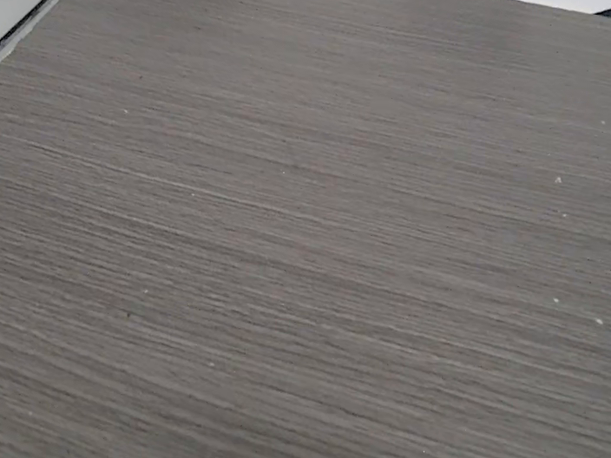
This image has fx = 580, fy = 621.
The camera depth at the point at (134, 296) is 20.7 centimeters.
Depth-wise, of the point at (408, 406) and the point at (316, 135), the nearer is the point at (408, 406).
Taking depth into account, the point at (349, 148) and the point at (169, 396) are 14.9 centimeters apart.
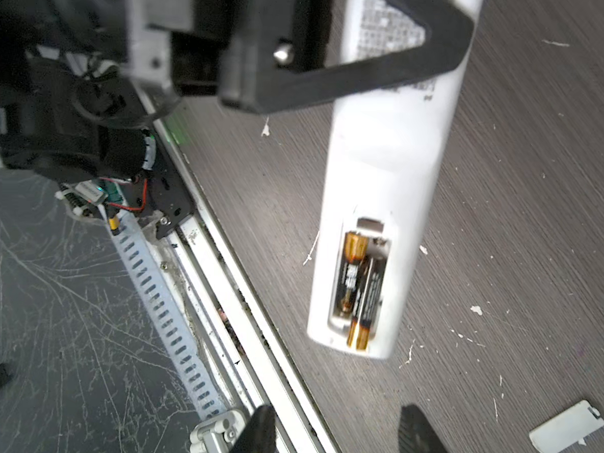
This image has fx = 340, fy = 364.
The camera depth at the point at (83, 400) is 46.4 centimeters.
Depth-wise, of the point at (588, 20) and the point at (438, 59), the nearer is the point at (438, 59).
Taking depth into account, the point at (444, 104) and the point at (294, 350) are 30.9 centimeters apart.
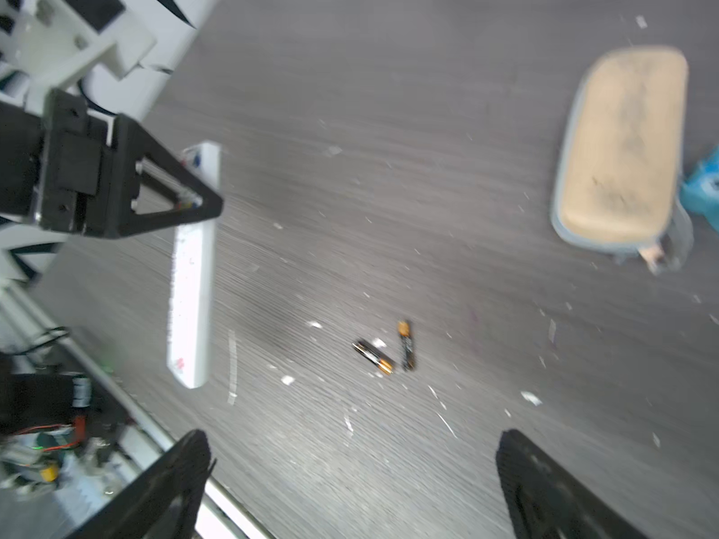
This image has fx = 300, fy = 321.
The camera depth at the point at (191, 72) is 55.7 centimeters.
Depth-wise, of the point at (615, 359) and the point at (269, 123), the nearer is the point at (615, 359).
Taking depth into account, the point at (191, 72) and the point at (247, 279) are 43.4 centimeters apart.
